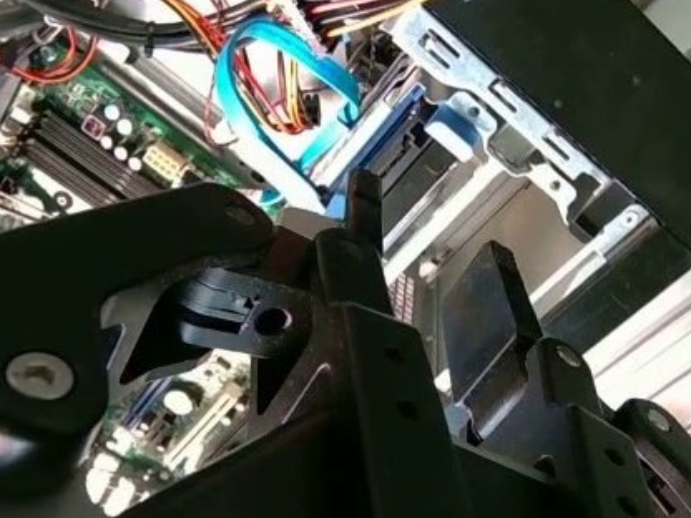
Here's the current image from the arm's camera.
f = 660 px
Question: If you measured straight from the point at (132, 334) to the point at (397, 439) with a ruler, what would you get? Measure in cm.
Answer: 4.3 centimetres.

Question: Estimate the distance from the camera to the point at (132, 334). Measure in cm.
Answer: 9.4 centimetres.

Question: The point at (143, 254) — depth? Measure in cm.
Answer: 9.2 centimetres.

